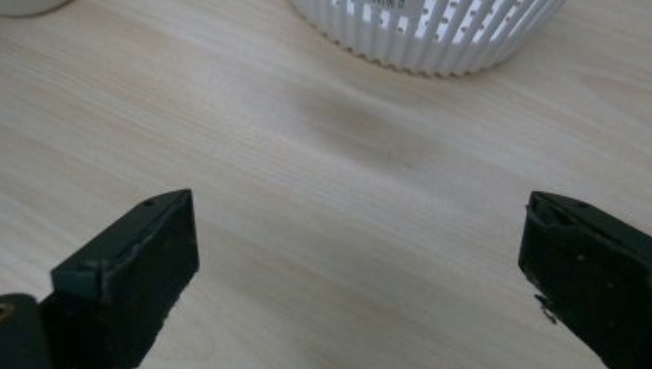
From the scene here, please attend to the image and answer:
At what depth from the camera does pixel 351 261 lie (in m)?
0.162

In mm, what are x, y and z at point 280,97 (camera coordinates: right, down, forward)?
(-23, -44, 186)

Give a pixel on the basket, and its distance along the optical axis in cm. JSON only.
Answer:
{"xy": [442, 22], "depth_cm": 14.8}

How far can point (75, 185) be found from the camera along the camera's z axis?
17.4 centimetres

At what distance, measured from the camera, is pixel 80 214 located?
0.557 feet

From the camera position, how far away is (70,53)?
0.643ft

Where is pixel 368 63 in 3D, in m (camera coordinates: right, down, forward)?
(0.022, -0.063, 0.192)

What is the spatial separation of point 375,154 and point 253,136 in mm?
60

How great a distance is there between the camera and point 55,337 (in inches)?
2.29

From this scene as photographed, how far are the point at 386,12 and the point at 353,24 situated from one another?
23 mm

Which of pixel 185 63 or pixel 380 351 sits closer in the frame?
pixel 380 351

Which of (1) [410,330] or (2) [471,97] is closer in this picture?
(1) [410,330]

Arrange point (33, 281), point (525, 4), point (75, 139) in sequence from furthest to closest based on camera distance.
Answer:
point (75, 139) > point (33, 281) > point (525, 4)

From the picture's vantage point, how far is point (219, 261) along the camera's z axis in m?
0.163

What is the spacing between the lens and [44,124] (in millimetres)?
183

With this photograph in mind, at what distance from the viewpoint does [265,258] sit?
163 mm

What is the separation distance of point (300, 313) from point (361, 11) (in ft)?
0.432

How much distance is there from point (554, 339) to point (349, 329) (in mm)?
85
